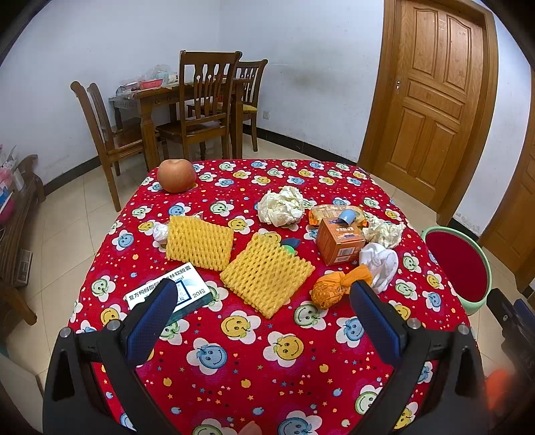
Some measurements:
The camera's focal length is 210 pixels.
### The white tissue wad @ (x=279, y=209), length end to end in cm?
~6.9 centimeters.

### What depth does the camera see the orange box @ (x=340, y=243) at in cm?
~22.9 centimeters.

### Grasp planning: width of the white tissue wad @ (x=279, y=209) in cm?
~4.7 centimeters.

